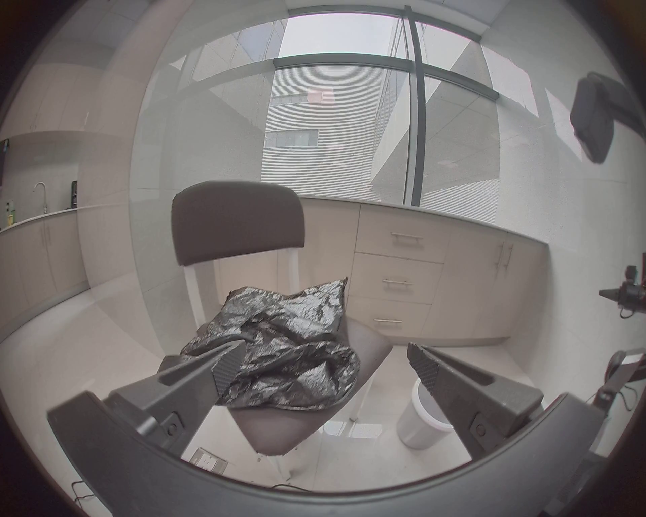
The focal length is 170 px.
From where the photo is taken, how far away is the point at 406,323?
85.5cm

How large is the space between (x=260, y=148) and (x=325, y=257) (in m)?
1.056

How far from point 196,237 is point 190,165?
2.067 ft

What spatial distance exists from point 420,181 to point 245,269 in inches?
48.49

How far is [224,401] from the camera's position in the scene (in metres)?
0.196

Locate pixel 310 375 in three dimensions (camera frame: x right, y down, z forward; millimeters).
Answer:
(-19, 174, 230)

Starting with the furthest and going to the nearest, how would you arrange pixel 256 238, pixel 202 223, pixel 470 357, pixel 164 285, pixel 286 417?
pixel 470 357 → pixel 164 285 → pixel 256 238 → pixel 202 223 → pixel 286 417

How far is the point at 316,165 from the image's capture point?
1194 mm

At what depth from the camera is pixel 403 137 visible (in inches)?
40.52

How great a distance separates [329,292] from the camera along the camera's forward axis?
0.453m

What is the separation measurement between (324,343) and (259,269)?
0.700 m

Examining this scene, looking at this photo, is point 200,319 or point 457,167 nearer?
point 200,319

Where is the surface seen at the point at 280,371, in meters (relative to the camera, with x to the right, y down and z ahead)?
(-0.072, 0.190, 0.258)

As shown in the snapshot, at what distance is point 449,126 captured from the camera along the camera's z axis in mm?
912

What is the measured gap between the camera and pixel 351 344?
1.248 ft

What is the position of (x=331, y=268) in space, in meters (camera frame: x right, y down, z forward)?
(0.045, 0.045, 0.831)

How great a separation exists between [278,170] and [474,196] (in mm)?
1543

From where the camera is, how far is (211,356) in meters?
0.067

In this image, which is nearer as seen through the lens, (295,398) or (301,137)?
(295,398)

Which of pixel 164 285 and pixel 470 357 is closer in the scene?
pixel 164 285

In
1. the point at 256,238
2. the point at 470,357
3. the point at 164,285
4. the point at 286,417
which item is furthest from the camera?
the point at 470,357

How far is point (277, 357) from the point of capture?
0.263 meters

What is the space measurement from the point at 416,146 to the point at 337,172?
0.587 meters
